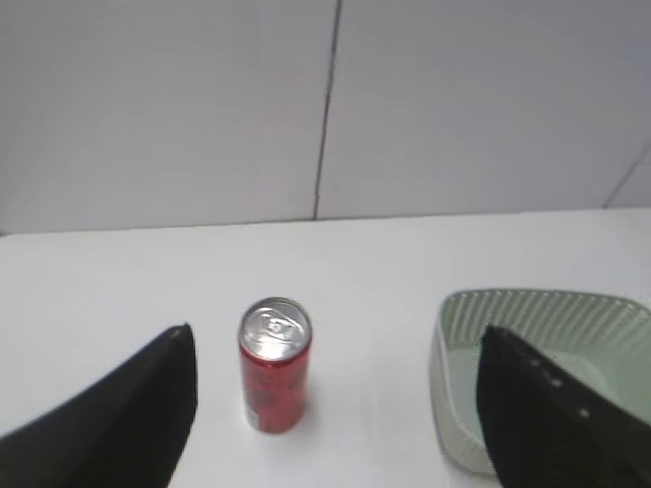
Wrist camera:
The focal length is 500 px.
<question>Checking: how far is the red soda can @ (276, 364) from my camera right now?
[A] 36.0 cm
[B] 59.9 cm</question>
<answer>[A] 36.0 cm</answer>
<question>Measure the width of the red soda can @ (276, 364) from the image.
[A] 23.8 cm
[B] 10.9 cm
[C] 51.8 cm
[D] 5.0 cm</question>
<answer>[D] 5.0 cm</answer>
